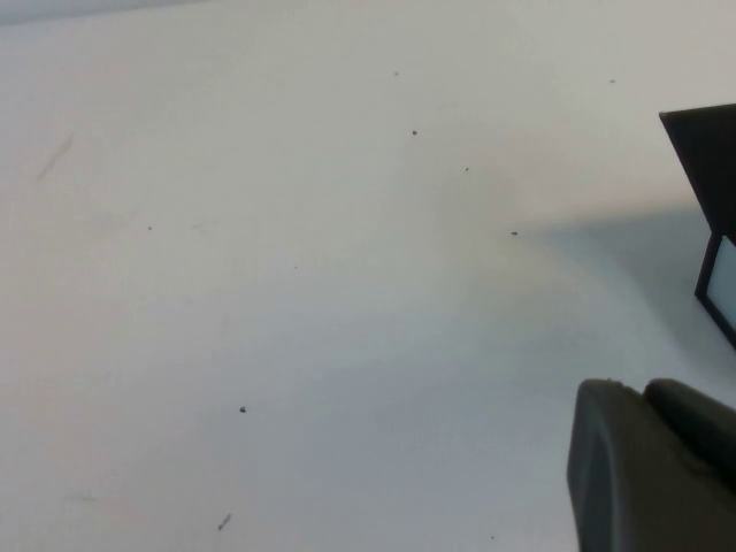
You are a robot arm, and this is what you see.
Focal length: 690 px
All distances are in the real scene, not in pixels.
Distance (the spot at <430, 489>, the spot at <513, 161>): 19 centimetres.
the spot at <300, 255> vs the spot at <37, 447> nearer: The spot at <37, 447>.
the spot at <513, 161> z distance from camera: 36 centimetres.
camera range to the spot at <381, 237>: 33 centimetres.
